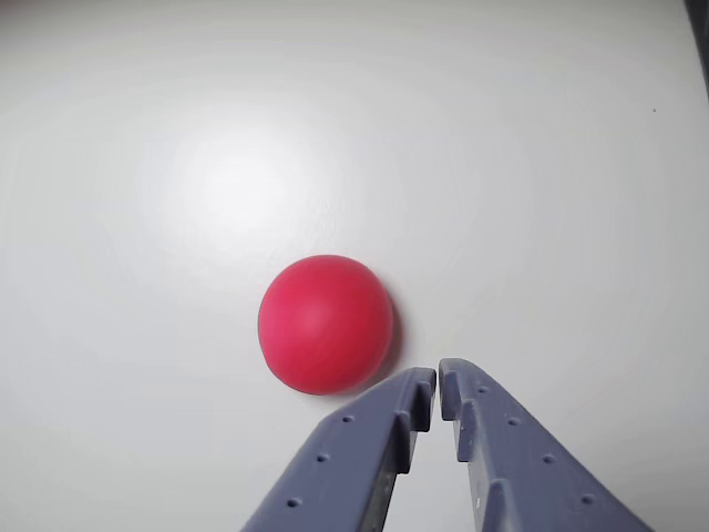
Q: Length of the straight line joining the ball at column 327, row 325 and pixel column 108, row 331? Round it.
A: ~14cm
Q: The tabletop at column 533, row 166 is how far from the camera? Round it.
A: ~31cm
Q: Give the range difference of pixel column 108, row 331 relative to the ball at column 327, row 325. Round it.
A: ~6cm
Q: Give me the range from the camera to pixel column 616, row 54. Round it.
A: ~31cm
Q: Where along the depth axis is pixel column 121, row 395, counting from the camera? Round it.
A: ~29cm
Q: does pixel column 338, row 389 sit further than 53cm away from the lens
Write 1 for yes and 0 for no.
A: 0
